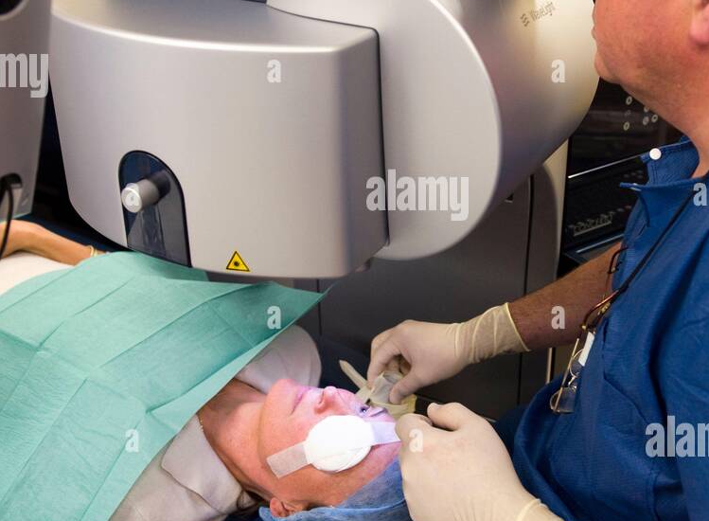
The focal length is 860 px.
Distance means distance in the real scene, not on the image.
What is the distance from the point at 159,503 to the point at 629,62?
0.75 m

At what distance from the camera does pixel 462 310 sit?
1366 millimetres

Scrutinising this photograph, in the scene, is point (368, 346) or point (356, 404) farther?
point (368, 346)

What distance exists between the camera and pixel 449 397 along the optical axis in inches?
56.7

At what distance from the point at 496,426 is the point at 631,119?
51 cm

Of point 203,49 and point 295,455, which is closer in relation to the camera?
point 203,49

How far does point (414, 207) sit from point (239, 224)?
0.59 ft

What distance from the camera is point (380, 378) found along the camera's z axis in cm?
127

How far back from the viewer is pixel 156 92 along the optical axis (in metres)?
0.81

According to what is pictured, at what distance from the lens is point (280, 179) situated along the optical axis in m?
0.81

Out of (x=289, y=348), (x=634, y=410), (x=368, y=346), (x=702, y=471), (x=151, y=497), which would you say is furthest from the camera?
(x=368, y=346)

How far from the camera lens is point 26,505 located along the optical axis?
1052mm

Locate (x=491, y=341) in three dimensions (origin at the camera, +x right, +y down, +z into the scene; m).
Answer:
(0.20, 0.12, 1.25)

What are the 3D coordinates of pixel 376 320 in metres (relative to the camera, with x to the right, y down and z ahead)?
(0.04, 0.10, 1.45)

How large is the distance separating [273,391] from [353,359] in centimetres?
24

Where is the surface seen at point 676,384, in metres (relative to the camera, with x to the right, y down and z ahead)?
(0.29, 0.11, 0.77)

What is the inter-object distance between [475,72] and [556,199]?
0.46 metres

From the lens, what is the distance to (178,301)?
1.23 meters

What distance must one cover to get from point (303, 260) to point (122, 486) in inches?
15.3

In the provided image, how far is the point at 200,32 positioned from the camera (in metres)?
0.81

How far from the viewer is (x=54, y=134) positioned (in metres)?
1.69

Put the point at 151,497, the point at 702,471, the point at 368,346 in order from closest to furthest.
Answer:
the point at 702,471 < the point at 151,497 < the point at 368,346

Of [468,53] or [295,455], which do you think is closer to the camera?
[468,53]
